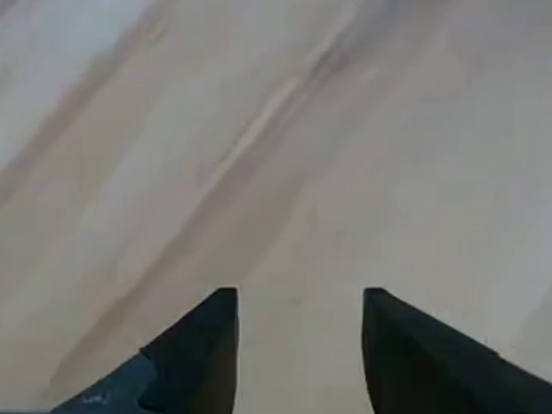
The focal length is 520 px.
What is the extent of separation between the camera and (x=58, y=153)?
255 mm

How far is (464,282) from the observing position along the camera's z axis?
0.183 meters

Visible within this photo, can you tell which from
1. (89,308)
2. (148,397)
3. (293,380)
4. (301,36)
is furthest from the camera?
(301,36)

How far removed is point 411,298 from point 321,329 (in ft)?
0.109

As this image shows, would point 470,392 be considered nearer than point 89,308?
Yes

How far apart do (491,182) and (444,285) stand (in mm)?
43

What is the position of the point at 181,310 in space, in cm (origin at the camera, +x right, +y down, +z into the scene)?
(-3.8, 4.1, 20.3)

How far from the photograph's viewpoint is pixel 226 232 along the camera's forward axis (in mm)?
214

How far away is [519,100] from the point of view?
20.8cm

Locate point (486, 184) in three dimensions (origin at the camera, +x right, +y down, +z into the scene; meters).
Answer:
(0.076, -0.008, 0.197)

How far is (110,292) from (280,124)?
0.103 metres

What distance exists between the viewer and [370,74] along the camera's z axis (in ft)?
0.753

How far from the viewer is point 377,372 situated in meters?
0.091

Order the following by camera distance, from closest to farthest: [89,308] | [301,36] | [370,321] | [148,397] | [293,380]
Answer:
[148,397]
[370,321]
[293,380]
[89,308]
[301,36]

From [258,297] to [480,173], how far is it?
0.095 m

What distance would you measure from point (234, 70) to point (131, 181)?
7.2 cm

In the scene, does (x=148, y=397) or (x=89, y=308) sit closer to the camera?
(x=148, y=397)

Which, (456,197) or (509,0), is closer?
(456,197)

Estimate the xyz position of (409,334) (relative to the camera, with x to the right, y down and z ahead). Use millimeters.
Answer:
(20, 19, 81)

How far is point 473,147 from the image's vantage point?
0.204m

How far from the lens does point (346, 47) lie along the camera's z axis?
239mm

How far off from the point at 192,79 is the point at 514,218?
0.155 meters

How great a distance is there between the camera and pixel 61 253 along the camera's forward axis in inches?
9.01
